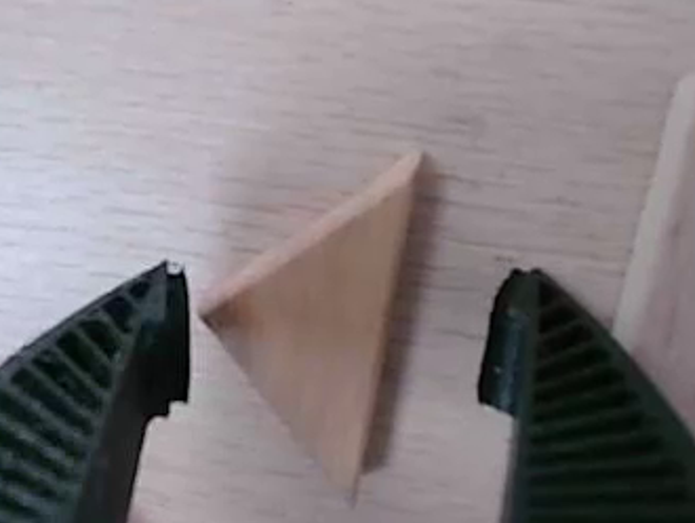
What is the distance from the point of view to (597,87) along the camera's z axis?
0.121 meters

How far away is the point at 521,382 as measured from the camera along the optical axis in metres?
0.112

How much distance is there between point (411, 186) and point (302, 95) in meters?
0.019

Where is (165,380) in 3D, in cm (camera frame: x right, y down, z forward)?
(-2.4, 1.5, 12.4)

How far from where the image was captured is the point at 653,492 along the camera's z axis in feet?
0.315

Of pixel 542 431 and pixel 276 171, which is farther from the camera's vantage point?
pixel 276 171

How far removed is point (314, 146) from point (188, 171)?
1.8 centimetres

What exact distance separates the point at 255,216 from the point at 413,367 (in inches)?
1.20

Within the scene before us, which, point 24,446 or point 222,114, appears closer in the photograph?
point 24,446

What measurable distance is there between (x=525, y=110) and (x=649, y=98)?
15mm

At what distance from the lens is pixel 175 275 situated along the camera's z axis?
126 mm

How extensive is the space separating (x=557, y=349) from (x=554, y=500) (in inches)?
1.06

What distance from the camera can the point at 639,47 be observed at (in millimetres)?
119

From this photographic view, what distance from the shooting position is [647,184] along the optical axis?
0.123 meters

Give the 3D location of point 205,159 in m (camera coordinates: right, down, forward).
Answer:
(-0.020, -0.014, 0.130)

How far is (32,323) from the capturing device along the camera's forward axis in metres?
0.142

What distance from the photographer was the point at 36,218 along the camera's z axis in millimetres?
136

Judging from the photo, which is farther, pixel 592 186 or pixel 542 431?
pixel 592 186

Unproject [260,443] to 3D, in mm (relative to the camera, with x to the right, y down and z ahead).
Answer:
(-13, 27, 145)

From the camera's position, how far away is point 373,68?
0.404 feet

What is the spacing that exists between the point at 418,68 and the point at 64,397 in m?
0.059
